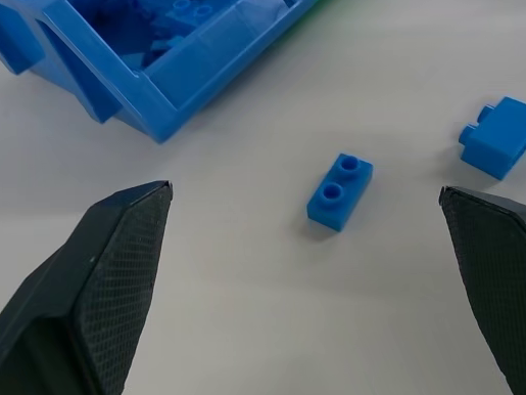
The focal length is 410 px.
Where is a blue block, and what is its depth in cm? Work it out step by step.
Position in the image: (343, 185)
Endpoints: (320, 224), (358, 159)
Size in pixels = √((358 − 320)² + (224 − 159)²) = 75 px
Physical size ≈ 3.2 cm
Depth = focal length × physical size / size in pixels = 410 × 3.2 / 75 = 17.5 cm
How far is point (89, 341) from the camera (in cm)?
6.1
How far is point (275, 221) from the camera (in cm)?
16.9
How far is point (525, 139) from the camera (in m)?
0.163
